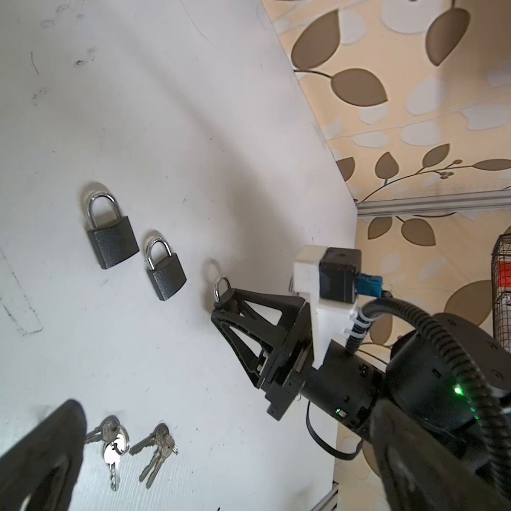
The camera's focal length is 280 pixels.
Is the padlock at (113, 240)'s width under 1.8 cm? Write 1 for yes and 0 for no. 0
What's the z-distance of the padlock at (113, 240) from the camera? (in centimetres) 21.0 cm
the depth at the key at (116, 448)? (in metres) 0.223 m
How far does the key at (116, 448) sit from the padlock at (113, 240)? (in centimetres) 15.2 cm
